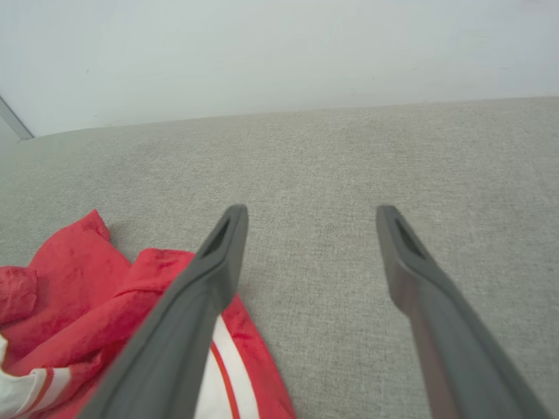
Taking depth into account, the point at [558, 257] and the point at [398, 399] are 14 centimeters apart.
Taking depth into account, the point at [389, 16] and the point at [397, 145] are 29 centimeters apart.
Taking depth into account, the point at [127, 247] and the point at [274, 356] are 18 centimeters apart.
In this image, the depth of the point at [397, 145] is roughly 32 centimeters.
